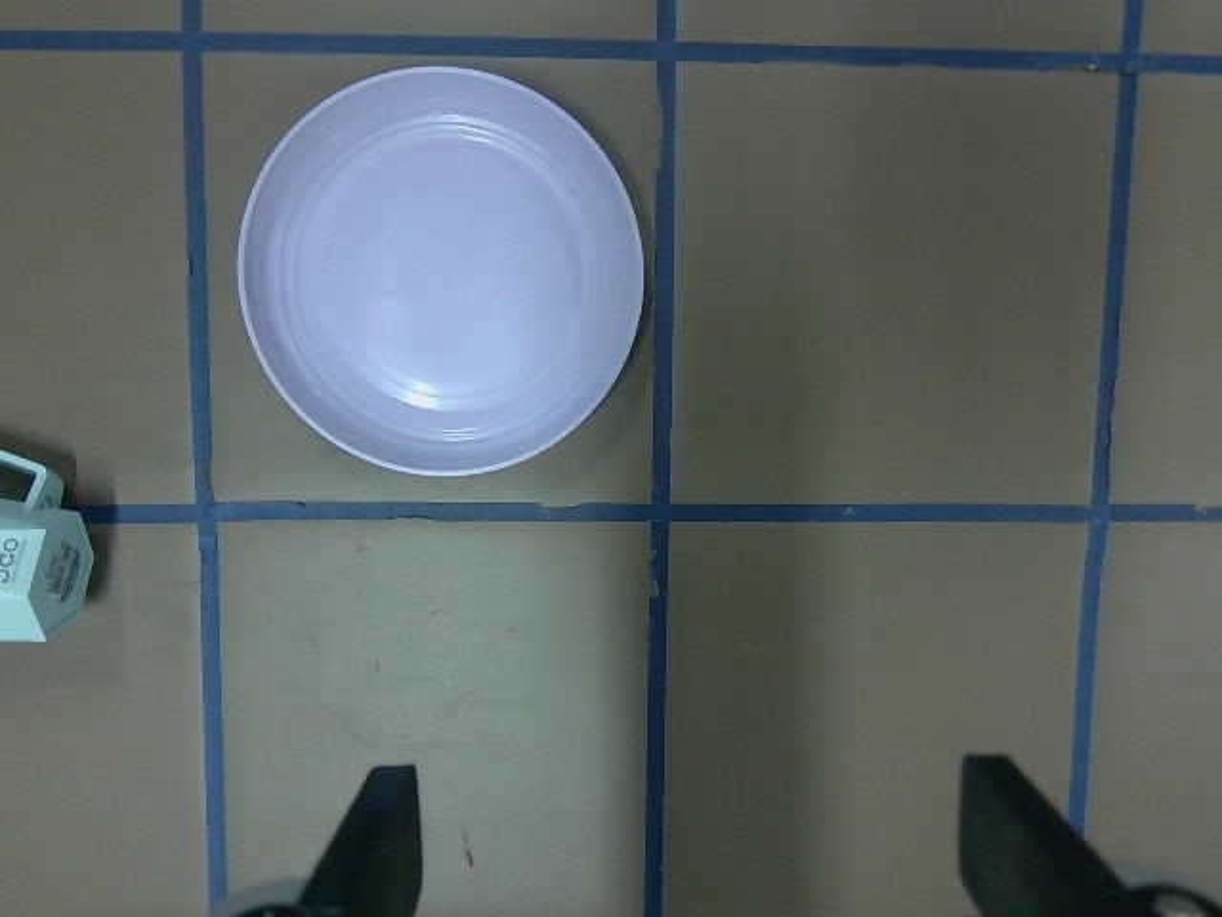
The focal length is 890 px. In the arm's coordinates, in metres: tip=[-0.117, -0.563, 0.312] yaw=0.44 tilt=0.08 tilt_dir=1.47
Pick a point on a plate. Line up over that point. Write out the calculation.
Plate: at (443, 266)
Going straight down, the gripper lands at: (620, 541)
Error right in the image ≈ -0.089 m
Error up in the image ≈ 0.146 m
Image right, in the arm's axes = (cos(yaw), sin(yaw)) = (cos(0.44), sin(0.44)) = (0.905, 0.426)
Image up, in the arm's axes = (-sin(yaw), cos(yaw)) = (-0.426, 0.905)
Move = error right × image right + error up × image up = -0.089 × (0.905, 0.426) + 0.146 × (-0.426, 0.905) = (-0.143, 0.094) m
New position = tip + move = (-0.117, -0.563) + (-0.143, 0.094) = (-0.260, -0.469) m
Distance to move = √((-0.143)² + 0.094²) = 0.171 m
Lined up before moving (within 0.02 m)? 0.171 ≥ 0.02, so no
